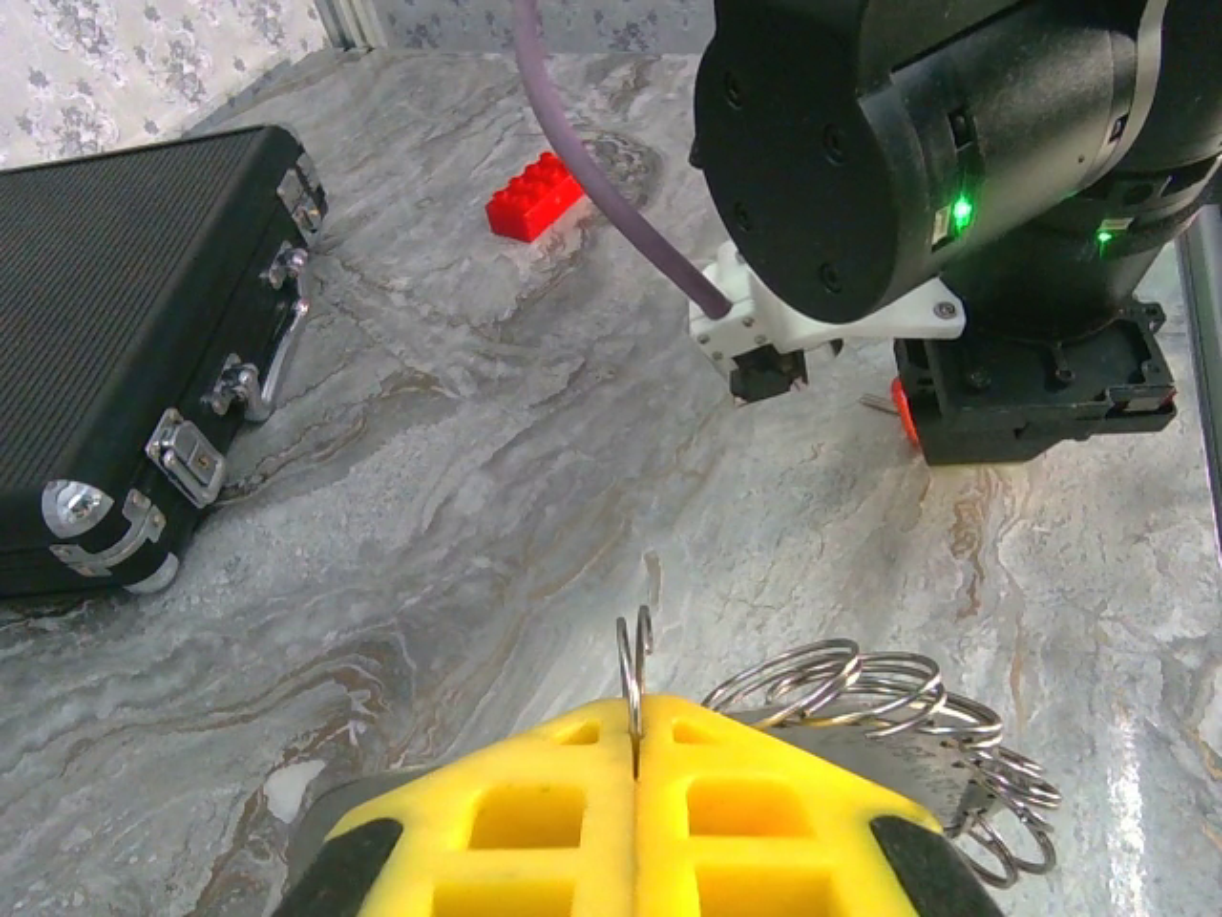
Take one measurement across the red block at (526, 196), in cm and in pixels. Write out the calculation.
Physical size ≈ 3.5 cm
Opposite edges: (513, 180), (550, 223)
Apparent size = √((550 - 513)² + (223 - 180)²) = 57 px
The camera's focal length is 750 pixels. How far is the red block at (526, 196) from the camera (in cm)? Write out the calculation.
Distance from the camera = focal length · physical size / apparent size = 750 · 3.5 / 57 = 46.1 cm
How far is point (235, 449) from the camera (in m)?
0.371
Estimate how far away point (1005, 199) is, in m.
0.127
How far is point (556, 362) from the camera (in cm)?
38.1
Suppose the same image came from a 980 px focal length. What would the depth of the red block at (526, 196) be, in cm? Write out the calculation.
Distance from the camera = focal length · physical size / apparent size = 980 · 3.5 / 57 = 60.2 cm
